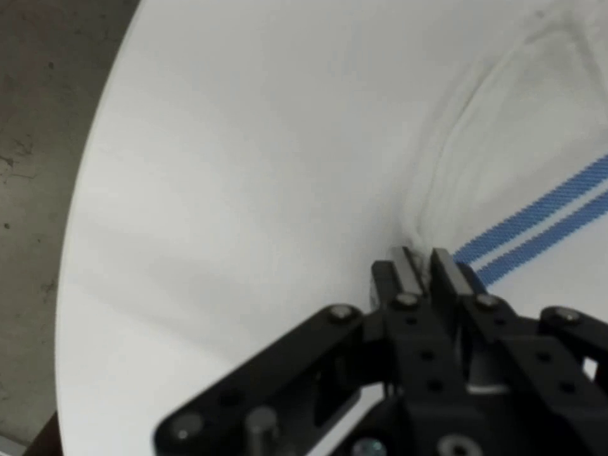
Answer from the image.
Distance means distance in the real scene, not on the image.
What distance separates the point at [483, 237] from the point at [118, 183]? Tell me briefly. About 6.7 in.
The point at [159, 327] is less than 4 in from camera, true? No.
What's the depth of the point at [72, 90] in this frame? Tell me briefly. That's 37.7 in.
